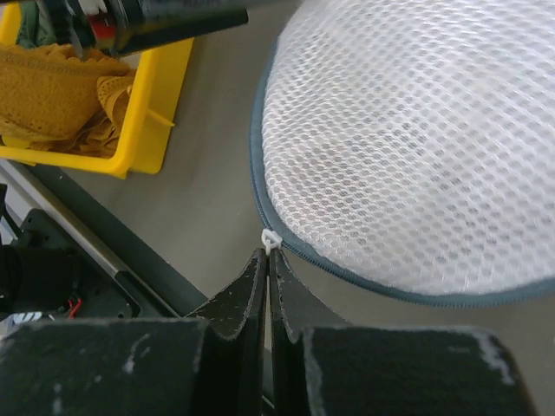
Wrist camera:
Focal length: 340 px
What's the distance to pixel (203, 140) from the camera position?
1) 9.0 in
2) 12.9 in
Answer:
2
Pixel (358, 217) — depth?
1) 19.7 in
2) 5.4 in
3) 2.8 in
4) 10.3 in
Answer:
2
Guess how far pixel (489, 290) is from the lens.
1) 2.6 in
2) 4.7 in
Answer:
2
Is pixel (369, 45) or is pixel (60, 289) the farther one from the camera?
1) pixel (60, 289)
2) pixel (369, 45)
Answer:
1
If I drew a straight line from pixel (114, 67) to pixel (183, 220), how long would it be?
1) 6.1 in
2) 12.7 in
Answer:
1
